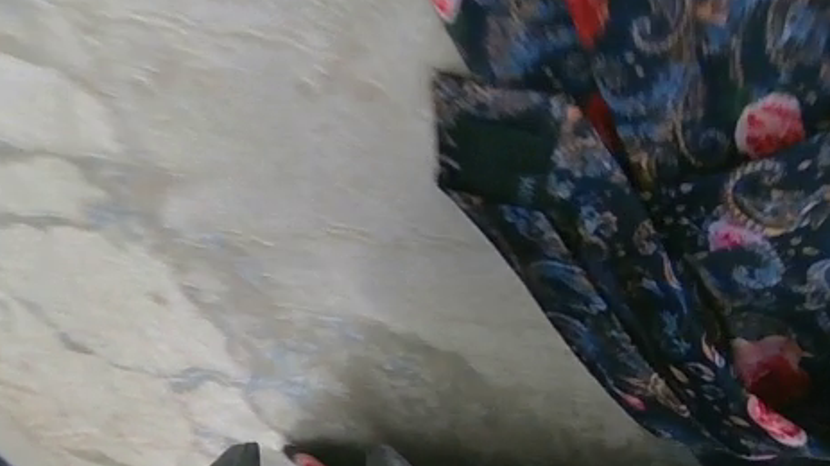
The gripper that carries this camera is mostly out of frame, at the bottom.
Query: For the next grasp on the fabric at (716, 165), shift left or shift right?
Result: Right.
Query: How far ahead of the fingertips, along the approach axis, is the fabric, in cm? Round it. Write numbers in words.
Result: Two centimetres.
